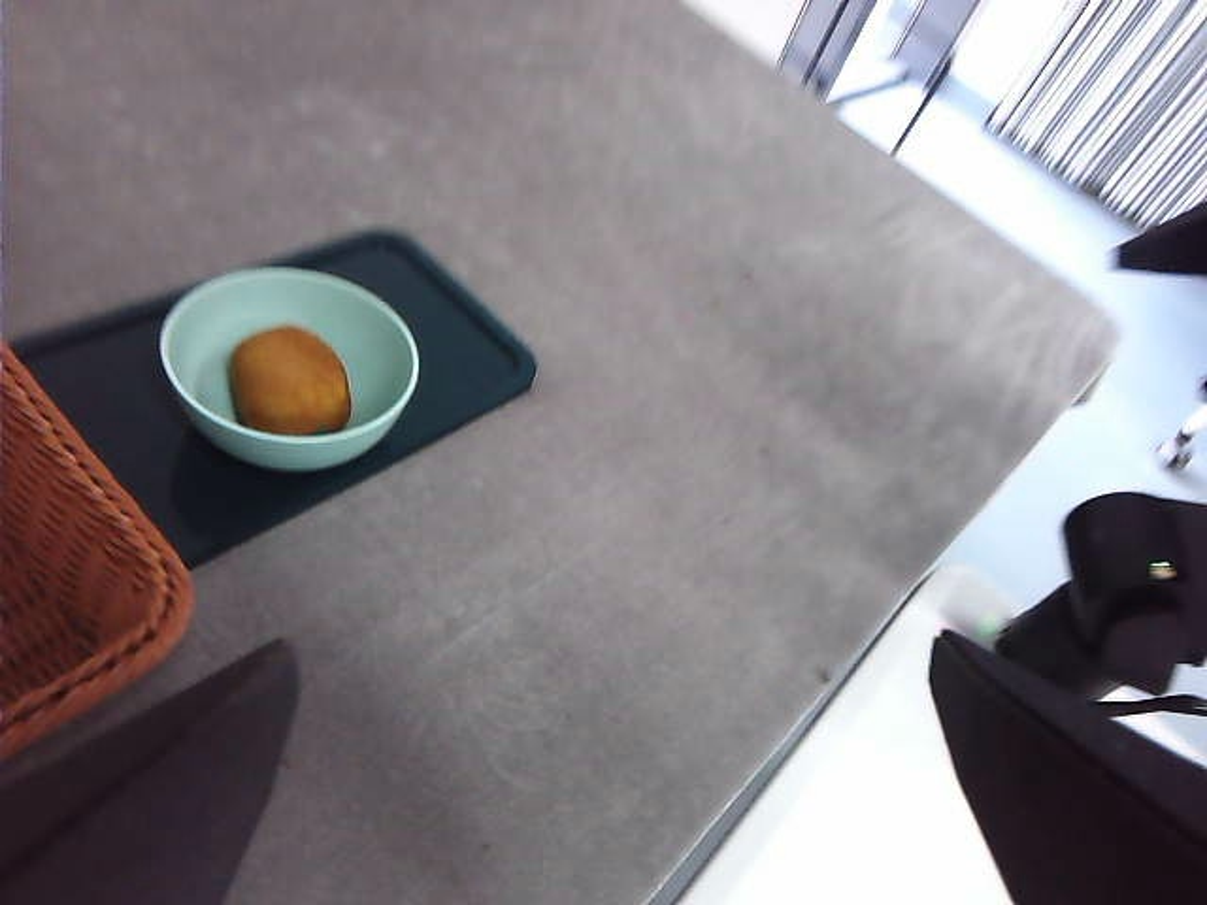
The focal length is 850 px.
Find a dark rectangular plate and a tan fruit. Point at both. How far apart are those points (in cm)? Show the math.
Dark rectangular plate: at (451, 338), depth: about 55.6 cm
Tan fruit: at (289, 379), depth: about 43.7 cm
Gap in the image plane: about 7.0 cm
Depth gap = 55.6 - 43.7 = 11.9 cm
Distance = sqrt(gap in the image plane^2 + depth gap^2) = sqrt(7.0^2 + 11.9^2) = 13.8 cm
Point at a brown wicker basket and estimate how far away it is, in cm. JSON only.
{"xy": [59, 566], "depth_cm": 36.5}
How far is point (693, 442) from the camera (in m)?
0.570
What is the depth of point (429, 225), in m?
0.625
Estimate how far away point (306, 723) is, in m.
0.380
